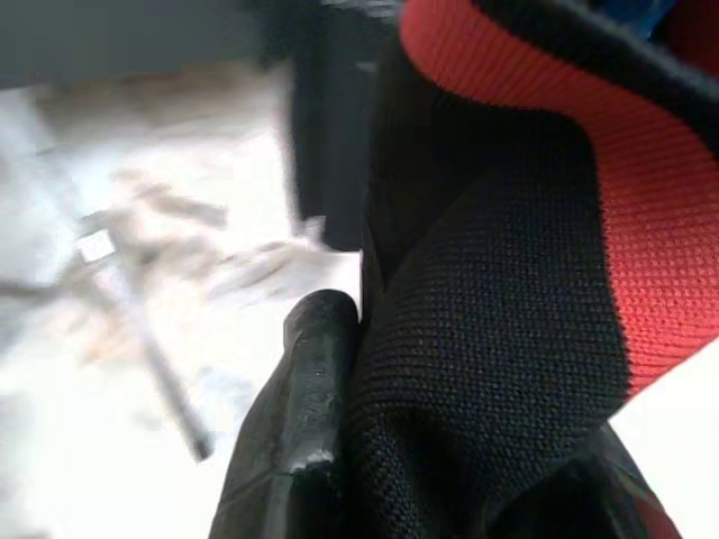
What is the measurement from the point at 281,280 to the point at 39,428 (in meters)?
0.493

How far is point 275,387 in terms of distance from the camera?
66mm

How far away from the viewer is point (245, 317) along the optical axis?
89.5 centimetres

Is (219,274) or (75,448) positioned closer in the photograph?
(75,448)

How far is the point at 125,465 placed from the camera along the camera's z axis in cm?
75.0

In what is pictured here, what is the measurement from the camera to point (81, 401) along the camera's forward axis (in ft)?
2.618

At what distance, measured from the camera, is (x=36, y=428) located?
77.7 centimetres

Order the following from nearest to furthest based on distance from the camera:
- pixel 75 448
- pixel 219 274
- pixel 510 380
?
pixel 510 380 < pixel 75 448 < pixel 219 274

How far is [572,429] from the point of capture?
52 millimetres

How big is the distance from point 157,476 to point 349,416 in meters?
0.825

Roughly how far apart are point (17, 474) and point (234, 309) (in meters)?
0.436

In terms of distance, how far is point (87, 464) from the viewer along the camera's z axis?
0.751 m

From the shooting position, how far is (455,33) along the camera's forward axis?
52 millimetres

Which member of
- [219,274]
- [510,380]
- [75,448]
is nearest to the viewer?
[510,380]

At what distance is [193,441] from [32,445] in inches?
11.23

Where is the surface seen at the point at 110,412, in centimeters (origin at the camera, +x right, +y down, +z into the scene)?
(-44.6, 24.7, 79.0)

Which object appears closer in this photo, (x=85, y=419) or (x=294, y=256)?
(x=85, y=419)

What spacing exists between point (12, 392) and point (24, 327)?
127mm

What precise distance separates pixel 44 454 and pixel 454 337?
943 mm

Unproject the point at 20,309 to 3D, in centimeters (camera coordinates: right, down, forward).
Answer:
(-67.6, 7.4, 88.4)

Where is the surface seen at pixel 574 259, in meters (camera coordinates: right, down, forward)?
(0.024, -0.001, 0.052)

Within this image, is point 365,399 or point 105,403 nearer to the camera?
point 365,399

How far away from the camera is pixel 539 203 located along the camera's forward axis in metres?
0.053
